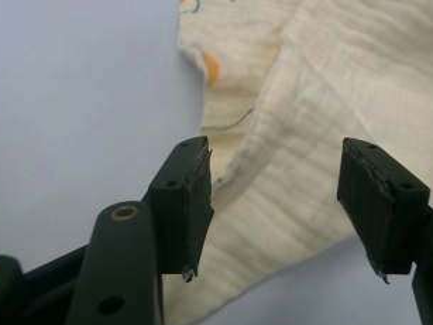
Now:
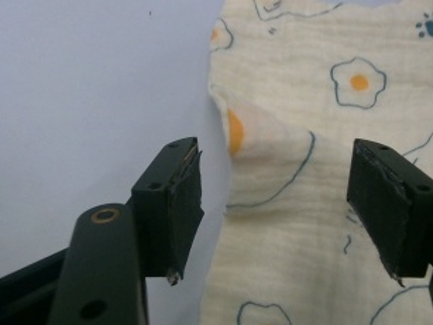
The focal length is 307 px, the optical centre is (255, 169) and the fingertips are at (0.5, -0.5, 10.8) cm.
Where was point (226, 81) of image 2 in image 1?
[194, 39]
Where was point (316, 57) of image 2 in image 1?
[270, 22]
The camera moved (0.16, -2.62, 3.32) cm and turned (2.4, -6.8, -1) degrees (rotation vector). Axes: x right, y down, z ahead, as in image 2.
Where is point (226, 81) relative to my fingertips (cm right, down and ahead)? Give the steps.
In image 1: (194, 39)
Lens distortion: small
Corrected for the turn = (194, 39) rotated by (-2.4, 6.8, 1) degrees = (234, 55)
Disparity in y = 55 − 81 = -26 px
Pixels from centre = 55 − 169 = -114 px
Depth = (focal length × move down − pixels from centre × move ahead) / disparity = (307 × (-2.62) − (-114) × 3.32) / (-26) = (-804.34 − (-378.48)) / (-26) = -425.86 / (-26) = 16.4 cm
Right of the camera = (x − centre x) × depth / focal length = (226 − 255) × 16.4 / 307 = -1.5 cm
Down from the camera = (y − centre y) × depth / focal length = (81 − 169) × 16.4 / 307 = -4.7 cm
From the fingertips = (right, down, depth) − fingertips = (-1.5, -4.7, 16.4) − (0.5, -0.5, 10.8) = (-2.0, -4.2, 5.6) cm
Would closing now pinch that exact spot? no
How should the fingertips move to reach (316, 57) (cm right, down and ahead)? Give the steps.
In image 1: (270, 22)
Lens distortion: small
Corrected for the turn = (270, 22) rotated by (-2.4, 6.8, 1) degrees = (309, 36)
Disparity in y = 36 − 57 = -21 px
Pixels from centre = 36 − 169 = -133 px
Depth = (focal length × move down − pixels from centre × move ahead) / disparity = (307 × (-2.62) − (-133) × 3.32) / (-21) = (-804.34 − (-441.56)) / (-21) = -362.78 / (-21) = 17.3 cm
Right of the camera = (x − centre x) × depth / focal length = (316 − 255) × 17.3 / 307 = 3.4 cm
Down from the camera = (y − centre y) × depth / focal length = (57 − 169) × 17.3 / 307 = -6.3 cm
From the fingertips = (right, down, depth) − fingertips = (3.4, -6.3, 17.3) − (0.5, -0.5, 10.8) = (2.9, -5.8, 6.5) cm
Would closing now pinch that exact spot? no
